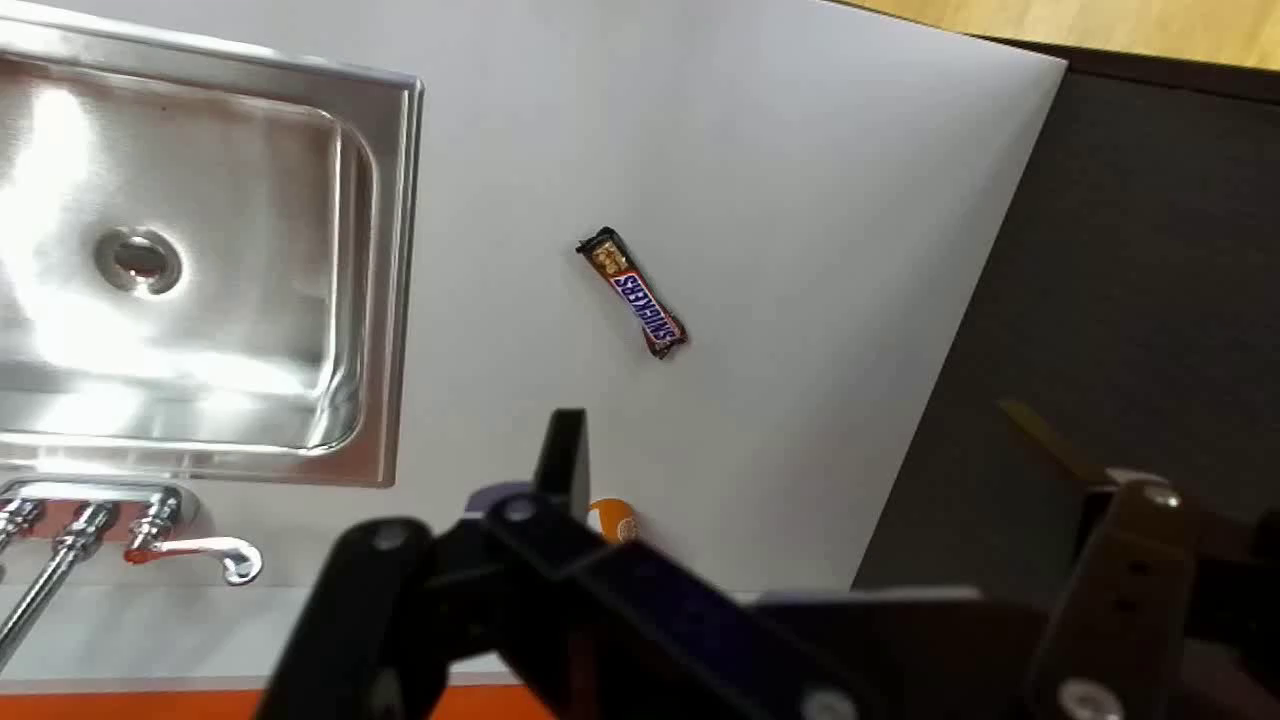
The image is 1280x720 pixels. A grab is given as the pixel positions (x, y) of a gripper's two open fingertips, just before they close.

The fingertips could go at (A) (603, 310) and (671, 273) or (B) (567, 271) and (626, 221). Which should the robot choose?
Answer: A

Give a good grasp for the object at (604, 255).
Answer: [[615, 306], [659, 277]]

